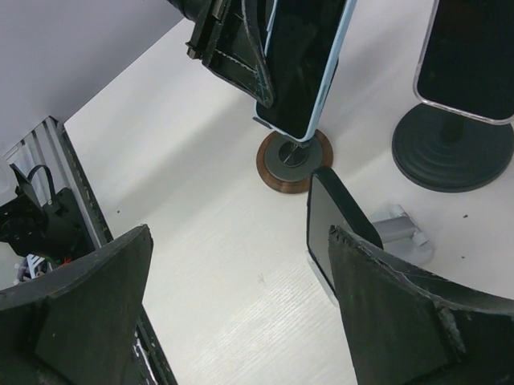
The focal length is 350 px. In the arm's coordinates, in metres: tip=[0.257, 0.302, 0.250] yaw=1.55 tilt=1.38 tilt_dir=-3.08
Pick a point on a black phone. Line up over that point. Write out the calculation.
Black phone: pixel (493, 39)
Going straight down, the gripper lands at: (329, 312)
Gap right in the image ≈ 0.145 m
Gap up in the image ≈ 0.133 m
Image right, in the arm's axes = (cos(yaw), sin(yaw)) = (cos(1.55), sin(1.55)) = (0.021, 1.000)
Image up, in the arm's axes = (-sin(yaw), cos(yaw)) = (-1.000, 0.021)
Move = gap right × image right + gap up × image up = 0.145 × (0.021, 1.000) + 0.133 × (-1.000, 0.021) = (-0.130, 0.148) m
Target = tip + move = (0.257, 0.302) + (-0.130, 0.148) = (0.127, 0.450) m
Distance to move = √((-0.130)² + 0.148²) = 0.197 m
Already lined up (within 0.02 m)? 0.197 ≥ 0.02, so no
